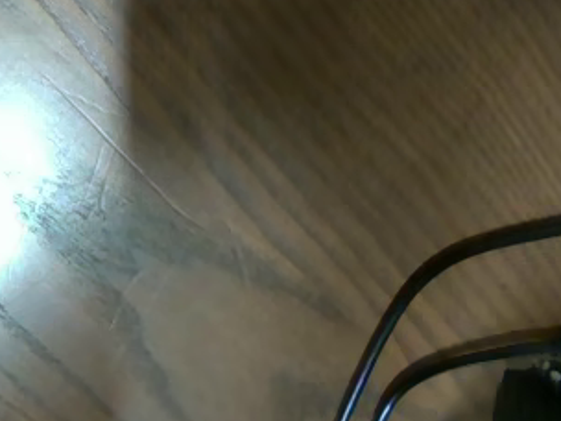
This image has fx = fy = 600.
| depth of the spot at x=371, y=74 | 0.179 m |
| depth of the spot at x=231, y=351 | 0.202 m |
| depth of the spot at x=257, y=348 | 0.203 m |
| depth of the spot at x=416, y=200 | 0.195 m |
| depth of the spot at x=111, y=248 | 0.182 m |
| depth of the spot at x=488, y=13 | 0.179 m |
